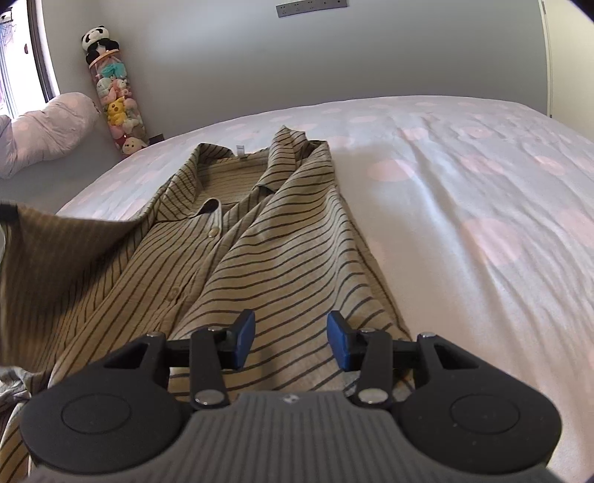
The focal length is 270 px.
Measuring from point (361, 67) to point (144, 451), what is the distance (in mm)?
1729

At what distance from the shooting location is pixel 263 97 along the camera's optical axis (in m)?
1.534

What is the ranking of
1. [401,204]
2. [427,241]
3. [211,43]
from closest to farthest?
[427,241] < [401,204] < [211,43]

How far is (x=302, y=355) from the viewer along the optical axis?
0.168m

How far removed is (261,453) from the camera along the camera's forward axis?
4.0cm

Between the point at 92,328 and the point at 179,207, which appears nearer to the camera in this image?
the point at 92,328

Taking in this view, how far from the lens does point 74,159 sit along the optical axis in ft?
4.460

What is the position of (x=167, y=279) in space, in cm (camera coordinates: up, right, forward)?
(-2.9, -12.1, 25.0)

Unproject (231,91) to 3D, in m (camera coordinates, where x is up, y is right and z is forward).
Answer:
(1.008, -0.387, 1.537)

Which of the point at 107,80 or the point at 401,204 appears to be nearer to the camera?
the point at 401,204

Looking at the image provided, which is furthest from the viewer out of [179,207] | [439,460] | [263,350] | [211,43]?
[211,43]

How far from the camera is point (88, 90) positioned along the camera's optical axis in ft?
4.382

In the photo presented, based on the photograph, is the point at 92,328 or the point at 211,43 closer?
the point at 92,328

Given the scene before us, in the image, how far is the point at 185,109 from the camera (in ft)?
5.413

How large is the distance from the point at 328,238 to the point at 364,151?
0.250 m

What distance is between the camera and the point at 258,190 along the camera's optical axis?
1.047ft

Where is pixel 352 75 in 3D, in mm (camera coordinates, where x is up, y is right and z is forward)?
(1006, 350, 1356)

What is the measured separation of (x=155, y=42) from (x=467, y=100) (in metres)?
1.940

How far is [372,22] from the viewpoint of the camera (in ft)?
3.699

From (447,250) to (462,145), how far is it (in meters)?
0.290

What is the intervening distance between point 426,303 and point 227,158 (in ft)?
1.317

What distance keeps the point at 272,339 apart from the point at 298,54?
1668mm

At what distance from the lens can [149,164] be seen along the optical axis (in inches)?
28.40
